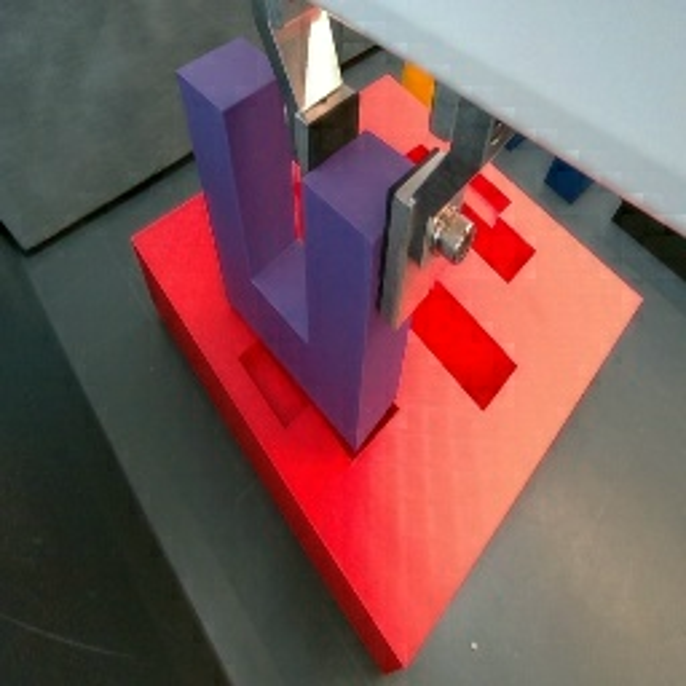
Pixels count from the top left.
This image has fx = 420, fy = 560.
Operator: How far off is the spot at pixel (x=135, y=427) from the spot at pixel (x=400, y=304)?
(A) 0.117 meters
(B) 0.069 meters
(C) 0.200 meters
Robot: C
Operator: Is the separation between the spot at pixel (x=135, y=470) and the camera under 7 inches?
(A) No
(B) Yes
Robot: A
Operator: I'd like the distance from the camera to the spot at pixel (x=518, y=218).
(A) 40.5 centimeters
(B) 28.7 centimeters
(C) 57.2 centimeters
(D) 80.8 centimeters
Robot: B
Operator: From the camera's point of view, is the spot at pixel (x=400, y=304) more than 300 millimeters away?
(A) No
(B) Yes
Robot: A
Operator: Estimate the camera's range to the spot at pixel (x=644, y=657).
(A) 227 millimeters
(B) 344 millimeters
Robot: A
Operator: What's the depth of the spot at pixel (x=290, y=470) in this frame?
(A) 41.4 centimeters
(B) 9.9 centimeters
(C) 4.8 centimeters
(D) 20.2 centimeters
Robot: D
